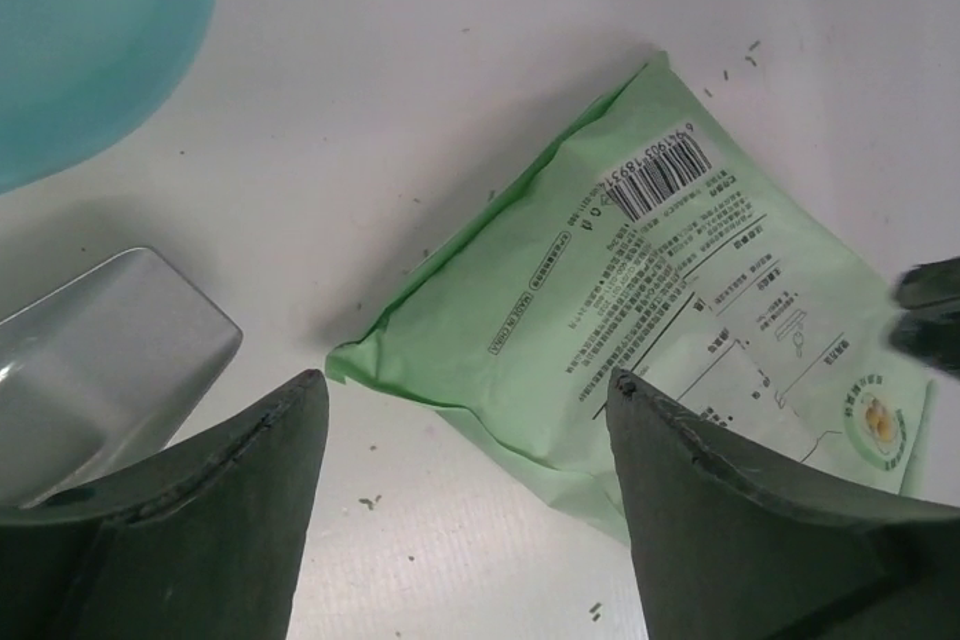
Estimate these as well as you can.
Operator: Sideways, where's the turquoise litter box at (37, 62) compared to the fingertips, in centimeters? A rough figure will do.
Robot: Left: 17 centimetres
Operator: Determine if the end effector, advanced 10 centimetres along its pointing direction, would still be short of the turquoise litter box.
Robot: Yep
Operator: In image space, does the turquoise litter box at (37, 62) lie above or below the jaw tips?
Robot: Above
